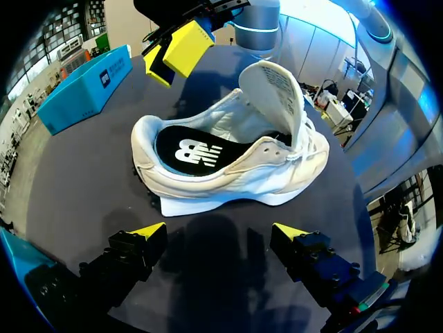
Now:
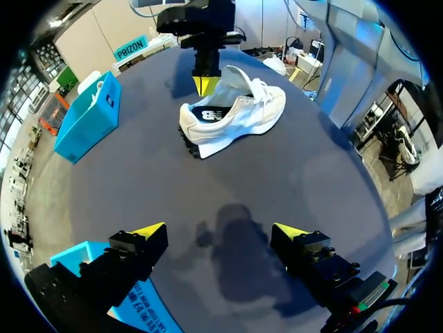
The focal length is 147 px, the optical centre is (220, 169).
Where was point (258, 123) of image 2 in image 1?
[277, 191]
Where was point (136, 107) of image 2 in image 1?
[129, 97]
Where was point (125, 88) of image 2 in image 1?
[134, 71]
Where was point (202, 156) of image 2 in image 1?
[163, 213]
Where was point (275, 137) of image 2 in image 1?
[292, 215]
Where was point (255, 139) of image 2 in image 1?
[262, 210]
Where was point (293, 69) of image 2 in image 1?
[321, 113]
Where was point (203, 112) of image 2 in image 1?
[184, 143]
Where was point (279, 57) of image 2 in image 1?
[311, 96]
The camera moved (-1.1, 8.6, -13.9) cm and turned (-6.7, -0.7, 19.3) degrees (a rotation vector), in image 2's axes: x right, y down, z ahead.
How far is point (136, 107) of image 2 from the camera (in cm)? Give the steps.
In image 1: (129, 97)
Lens distortion: too large to triangulate
Estimated depth ≈ 45.7 cm
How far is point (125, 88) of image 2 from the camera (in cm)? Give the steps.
In image 1: (134, 71)
Lens distortion: too large to triangulate
Estimated depth ≈ 55.1 cm
